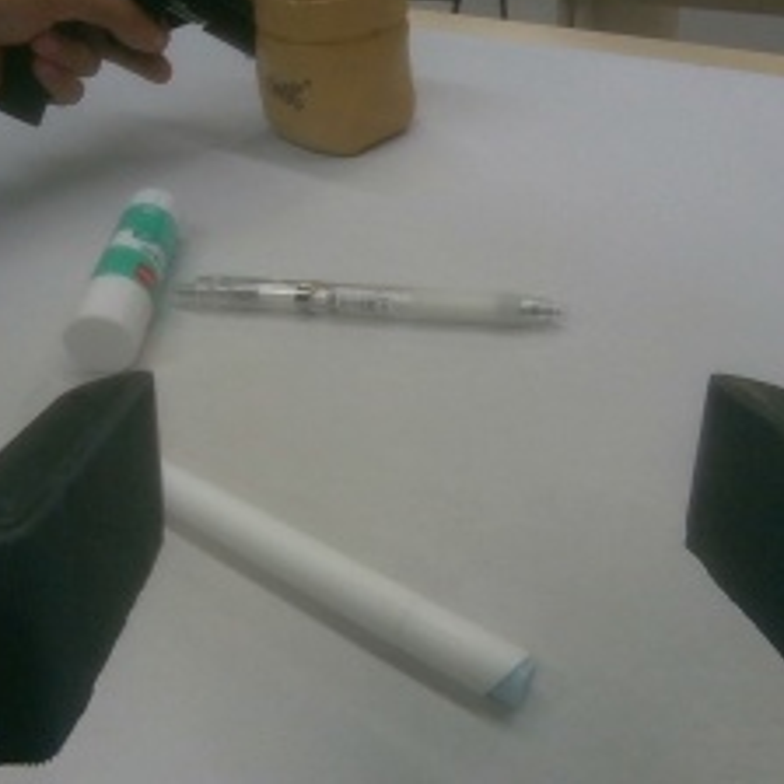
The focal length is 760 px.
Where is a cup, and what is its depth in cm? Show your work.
Position in the image: (334, 29)
Edge pixels: (256, 62), (406, 50)
Apparent size = sqrt((406 - 256)^2 + (62 - 50)^2) = 150 px
Real size: about 7.5 cm
Depth = focal length * real size / apparent size = 760 * 7.5 / 150 = 38.0 cm
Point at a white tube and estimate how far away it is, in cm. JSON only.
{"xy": [484, 663], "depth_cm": 16.2}
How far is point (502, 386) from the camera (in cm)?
24.5
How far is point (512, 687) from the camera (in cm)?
16.0
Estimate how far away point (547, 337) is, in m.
0.262
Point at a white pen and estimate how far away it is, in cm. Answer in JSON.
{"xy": [215, 292], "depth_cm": 29.8}
